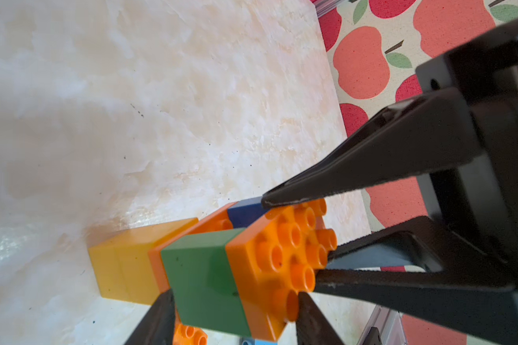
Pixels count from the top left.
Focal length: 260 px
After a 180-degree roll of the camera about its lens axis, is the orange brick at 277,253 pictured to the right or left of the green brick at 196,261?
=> left
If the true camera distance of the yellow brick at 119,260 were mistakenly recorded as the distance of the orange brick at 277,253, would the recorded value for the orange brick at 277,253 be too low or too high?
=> too high
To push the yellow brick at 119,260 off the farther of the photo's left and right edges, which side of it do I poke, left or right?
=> left
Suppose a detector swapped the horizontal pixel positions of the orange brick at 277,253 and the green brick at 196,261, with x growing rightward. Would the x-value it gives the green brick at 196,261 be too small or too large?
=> too large
